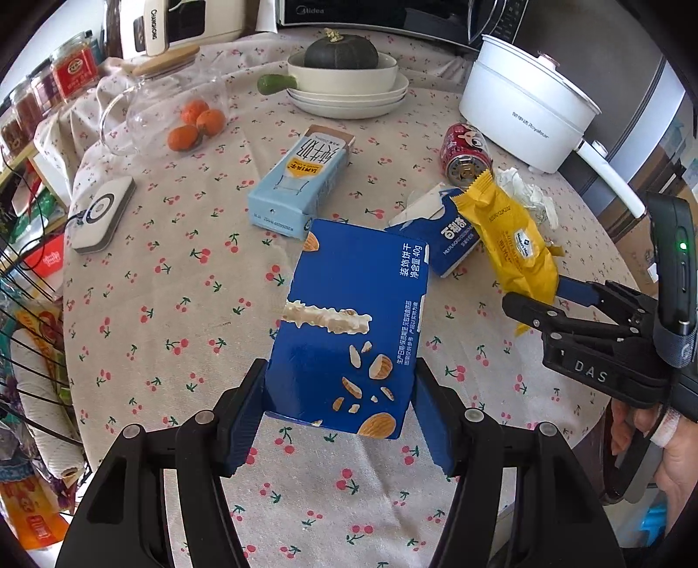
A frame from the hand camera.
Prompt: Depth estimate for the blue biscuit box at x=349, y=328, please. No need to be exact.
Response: 113 mm

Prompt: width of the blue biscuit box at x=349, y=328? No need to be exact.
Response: 60 mm

